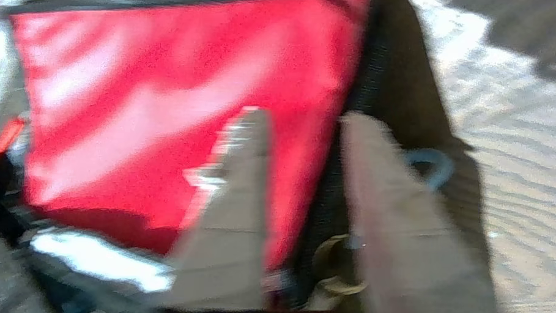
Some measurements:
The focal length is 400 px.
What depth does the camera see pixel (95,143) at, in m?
I'd estimate 0.308 metres.

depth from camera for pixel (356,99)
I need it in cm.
The camera is 23.3 centimetres from pixel (356,99).

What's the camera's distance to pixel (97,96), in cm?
Somewhere near 30.8 centimetres.

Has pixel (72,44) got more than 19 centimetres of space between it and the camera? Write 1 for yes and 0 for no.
1

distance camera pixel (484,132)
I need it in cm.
Estimated at 23.9 centimetres.

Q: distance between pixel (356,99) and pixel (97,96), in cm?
It's about 20.3 centimetres.

